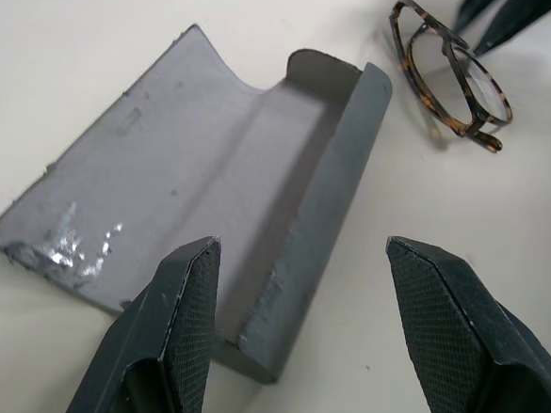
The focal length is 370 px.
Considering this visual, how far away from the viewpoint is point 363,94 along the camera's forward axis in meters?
0.17

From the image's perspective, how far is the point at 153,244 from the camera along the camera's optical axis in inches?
6.11

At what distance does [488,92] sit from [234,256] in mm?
171

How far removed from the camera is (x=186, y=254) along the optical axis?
8.7cm

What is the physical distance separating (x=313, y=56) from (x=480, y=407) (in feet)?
0.56

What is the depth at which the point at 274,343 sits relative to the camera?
0.11m

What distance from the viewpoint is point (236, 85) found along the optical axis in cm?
21.9

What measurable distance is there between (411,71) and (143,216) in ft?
0.57

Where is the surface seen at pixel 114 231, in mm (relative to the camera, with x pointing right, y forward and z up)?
(-69, 157, -11)

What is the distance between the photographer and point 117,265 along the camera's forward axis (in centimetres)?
14.9

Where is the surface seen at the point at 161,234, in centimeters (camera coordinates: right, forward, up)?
(-4.9, 15.8, -1.2)

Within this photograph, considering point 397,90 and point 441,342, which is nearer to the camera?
point 441,342

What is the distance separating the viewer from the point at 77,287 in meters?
0.14

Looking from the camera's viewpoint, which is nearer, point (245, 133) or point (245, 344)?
point (245, 344)

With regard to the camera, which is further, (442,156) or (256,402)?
(442,156)

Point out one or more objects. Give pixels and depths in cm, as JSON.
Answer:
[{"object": "case", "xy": [204, 158], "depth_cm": 18.4}]

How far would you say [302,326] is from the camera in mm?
130

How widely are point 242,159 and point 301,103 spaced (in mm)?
51
